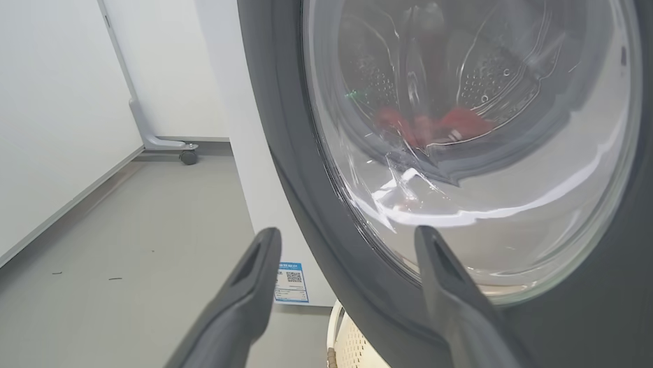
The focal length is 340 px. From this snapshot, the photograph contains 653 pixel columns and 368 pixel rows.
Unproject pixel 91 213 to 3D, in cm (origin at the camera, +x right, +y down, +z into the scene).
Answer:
(-63.0, 8.1, 93.3)

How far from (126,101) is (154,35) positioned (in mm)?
243

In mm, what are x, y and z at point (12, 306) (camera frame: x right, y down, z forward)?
(-634, 247, 692)

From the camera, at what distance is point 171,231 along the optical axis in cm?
84.6

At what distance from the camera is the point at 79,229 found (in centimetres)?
88.2

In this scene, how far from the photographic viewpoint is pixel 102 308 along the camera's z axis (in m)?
0.66

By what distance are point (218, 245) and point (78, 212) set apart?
46.5 cm

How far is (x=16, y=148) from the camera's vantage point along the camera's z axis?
0.78m

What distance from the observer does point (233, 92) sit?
0.41 m

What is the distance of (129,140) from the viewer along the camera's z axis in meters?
1.11

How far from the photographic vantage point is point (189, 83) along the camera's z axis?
1.03 metres

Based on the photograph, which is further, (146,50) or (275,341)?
(146,50)

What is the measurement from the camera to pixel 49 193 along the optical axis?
0.88m

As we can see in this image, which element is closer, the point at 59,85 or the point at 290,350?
the point at 290,350

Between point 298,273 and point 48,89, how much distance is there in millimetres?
791

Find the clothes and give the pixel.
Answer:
[431,126]

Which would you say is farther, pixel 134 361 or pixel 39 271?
pixel 39 271

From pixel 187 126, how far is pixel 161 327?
687mm
